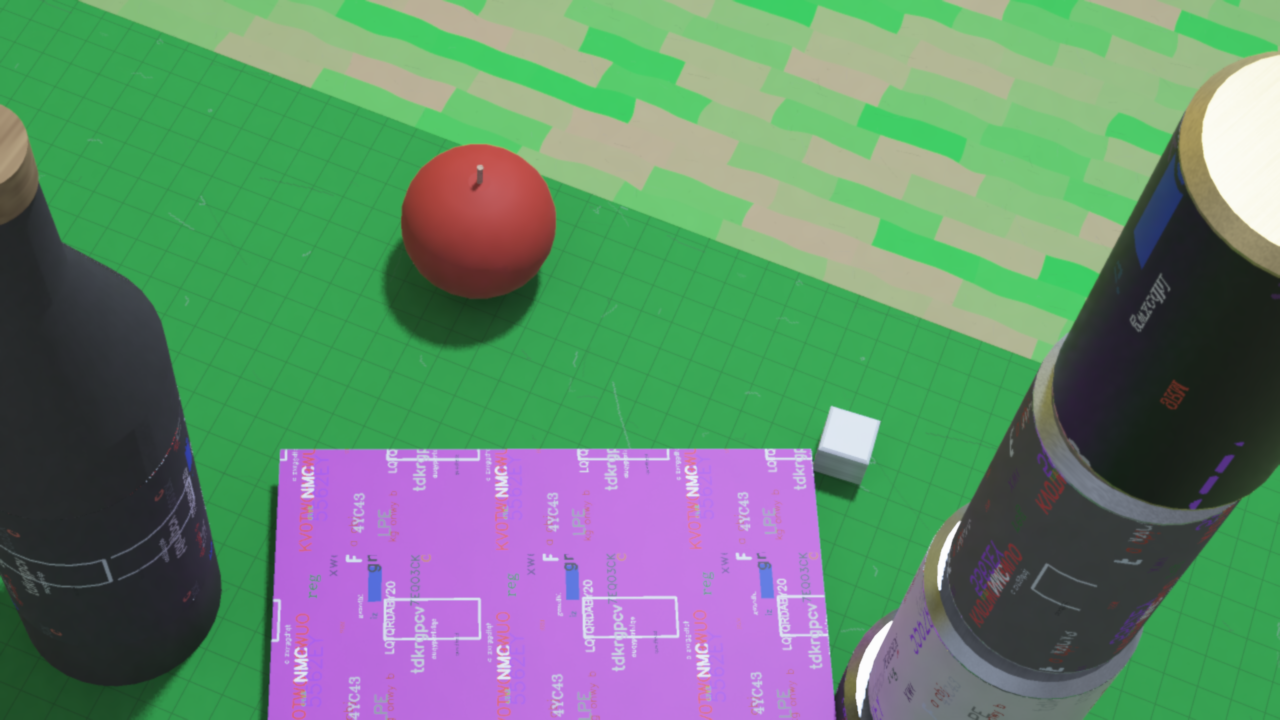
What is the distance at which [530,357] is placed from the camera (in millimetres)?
875

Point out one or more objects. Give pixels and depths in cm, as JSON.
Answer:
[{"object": "cube", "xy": [846, 445], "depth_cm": 84.3}]

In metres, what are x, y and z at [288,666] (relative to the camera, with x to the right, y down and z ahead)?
(-0.131, 0.114, 0.781)

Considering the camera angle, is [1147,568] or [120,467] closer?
[1147,568]

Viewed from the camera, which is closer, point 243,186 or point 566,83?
point 243,186

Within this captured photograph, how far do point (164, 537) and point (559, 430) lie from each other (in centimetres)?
20.0

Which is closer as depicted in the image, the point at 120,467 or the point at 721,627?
the point at 120,467

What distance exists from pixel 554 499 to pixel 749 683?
106 millimetres

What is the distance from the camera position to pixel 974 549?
644 mm

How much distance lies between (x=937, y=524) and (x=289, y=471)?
26.2cm

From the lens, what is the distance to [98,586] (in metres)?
0.709

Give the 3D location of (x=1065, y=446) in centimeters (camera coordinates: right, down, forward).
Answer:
(11.6, 2.4, 57.0)

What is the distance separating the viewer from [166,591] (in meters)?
0.740

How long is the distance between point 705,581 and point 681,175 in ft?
3.508

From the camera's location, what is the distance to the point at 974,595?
65.5cm

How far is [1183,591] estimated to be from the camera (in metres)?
0.847

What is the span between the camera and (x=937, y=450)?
2.853 ft

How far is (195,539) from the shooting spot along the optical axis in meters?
0.741
